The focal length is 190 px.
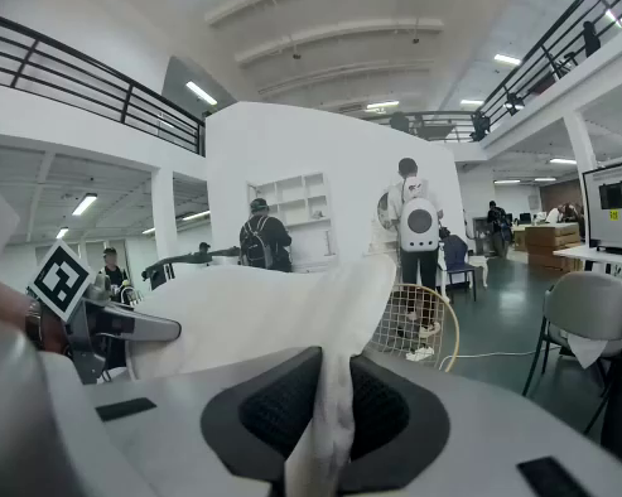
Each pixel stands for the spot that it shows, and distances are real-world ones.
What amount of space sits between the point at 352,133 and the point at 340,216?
1238mm

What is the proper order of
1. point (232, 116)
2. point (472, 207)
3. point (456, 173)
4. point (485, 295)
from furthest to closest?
1. point (472, 207)
2. point (232, 116)
3. point (456, 173)
4. point (485, 295)

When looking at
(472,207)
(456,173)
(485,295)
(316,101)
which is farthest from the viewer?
(316,101)

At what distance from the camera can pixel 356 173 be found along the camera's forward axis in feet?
8.296

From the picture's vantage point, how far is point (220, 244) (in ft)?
10.552

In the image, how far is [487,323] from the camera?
1.296 m

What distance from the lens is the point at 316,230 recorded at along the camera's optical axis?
270.6 cm

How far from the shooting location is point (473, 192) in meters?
3.981

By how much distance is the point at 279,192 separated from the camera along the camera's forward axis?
8.953ft

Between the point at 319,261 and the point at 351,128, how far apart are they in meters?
1.982

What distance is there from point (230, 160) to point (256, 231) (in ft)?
6.236

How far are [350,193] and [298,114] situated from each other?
1.546 m

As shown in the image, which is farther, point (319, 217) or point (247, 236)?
point (319, 217)

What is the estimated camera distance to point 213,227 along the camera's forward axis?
10.607ft

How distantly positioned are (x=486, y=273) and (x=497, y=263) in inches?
66.28

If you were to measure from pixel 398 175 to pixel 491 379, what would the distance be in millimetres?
2457

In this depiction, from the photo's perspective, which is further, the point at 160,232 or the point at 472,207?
the point at 472,207

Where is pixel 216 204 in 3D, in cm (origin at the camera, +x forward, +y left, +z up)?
(318.4, 165.4, 76.5)

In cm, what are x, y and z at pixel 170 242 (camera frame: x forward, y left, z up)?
(244.4, 199.4, 9.8)

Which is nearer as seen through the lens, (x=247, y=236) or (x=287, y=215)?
(x=247, y=236)

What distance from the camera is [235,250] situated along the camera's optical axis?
8.153 feet

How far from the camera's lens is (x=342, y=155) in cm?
255.8

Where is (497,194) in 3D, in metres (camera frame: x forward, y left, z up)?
(3.919, -5.230, 1.619)
